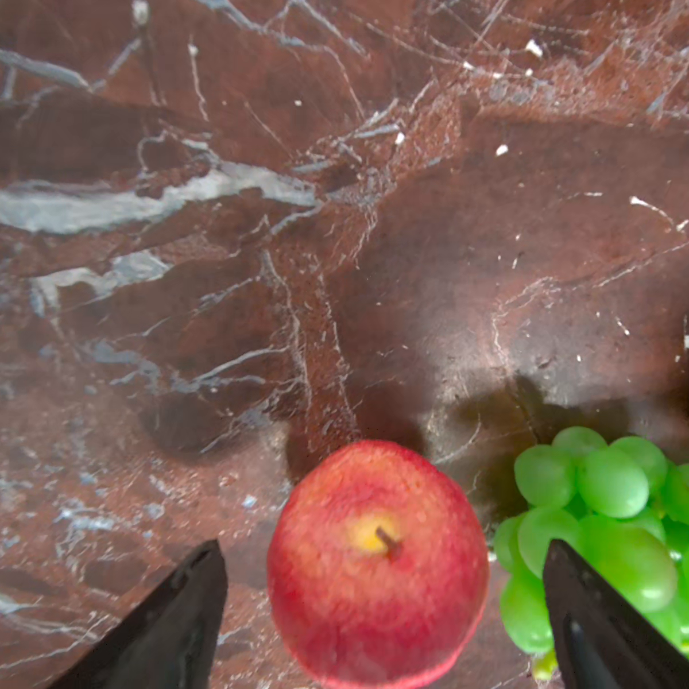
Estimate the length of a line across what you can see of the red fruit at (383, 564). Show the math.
True size ≈ 5.6 cm
Edge pixels: (267, 564), (488, 564)
Size in pixels = 488 - 267 = 221 px
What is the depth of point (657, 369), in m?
0.143
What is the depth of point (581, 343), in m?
0.135
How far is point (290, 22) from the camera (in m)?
0.098
